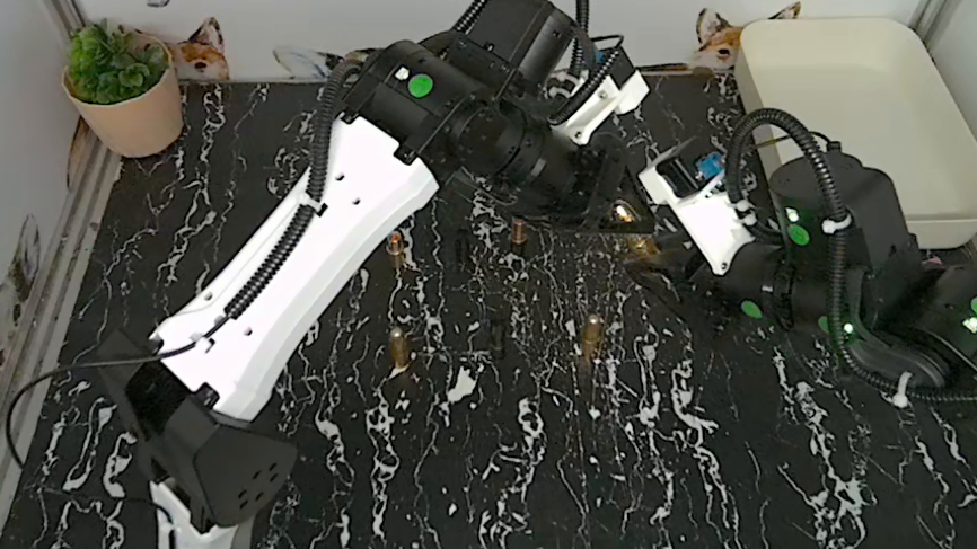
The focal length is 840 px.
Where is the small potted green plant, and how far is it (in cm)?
(124, 83), 105.2 cm
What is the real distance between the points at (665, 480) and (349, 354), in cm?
36.9
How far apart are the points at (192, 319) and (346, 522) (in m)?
0.46
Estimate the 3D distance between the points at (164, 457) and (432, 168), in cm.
23.8
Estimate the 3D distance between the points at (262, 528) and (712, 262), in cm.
54.4
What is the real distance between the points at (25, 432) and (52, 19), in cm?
53.2
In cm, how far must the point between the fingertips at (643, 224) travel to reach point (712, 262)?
8.8
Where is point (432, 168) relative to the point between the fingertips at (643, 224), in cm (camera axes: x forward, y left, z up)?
-17.3, 16.2, 4.9
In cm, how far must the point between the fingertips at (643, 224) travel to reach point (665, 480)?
34.4
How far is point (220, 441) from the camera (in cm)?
44.7
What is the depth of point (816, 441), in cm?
89.6
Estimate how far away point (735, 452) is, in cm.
88.8
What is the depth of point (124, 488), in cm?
86.9
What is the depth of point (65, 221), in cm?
114.0
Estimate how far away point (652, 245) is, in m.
0.68
